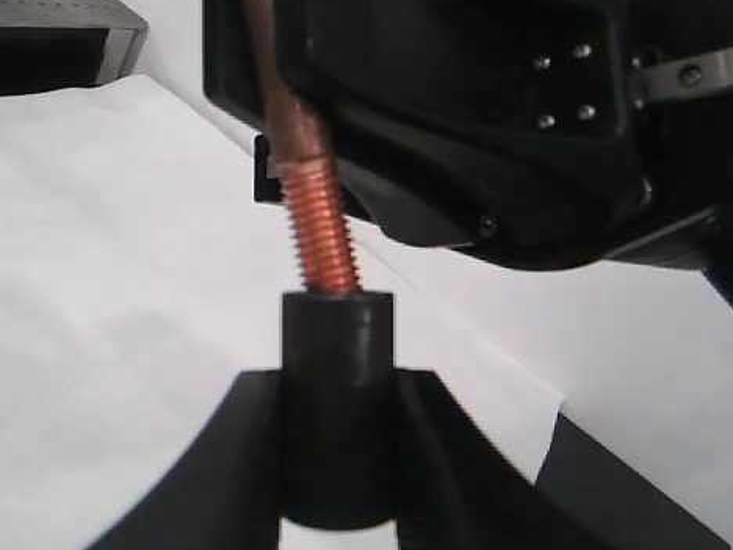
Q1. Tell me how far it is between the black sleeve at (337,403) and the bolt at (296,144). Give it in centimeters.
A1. approx 3.8 cm

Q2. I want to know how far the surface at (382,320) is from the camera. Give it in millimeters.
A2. Estimated at 112 mm.

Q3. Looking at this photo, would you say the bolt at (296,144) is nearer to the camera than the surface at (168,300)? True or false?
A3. true

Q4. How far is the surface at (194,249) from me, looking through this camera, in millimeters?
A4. I'd say 639 mm.

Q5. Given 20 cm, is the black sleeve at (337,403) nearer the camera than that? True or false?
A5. true

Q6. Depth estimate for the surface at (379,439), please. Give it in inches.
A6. The depth is 4.4 in.

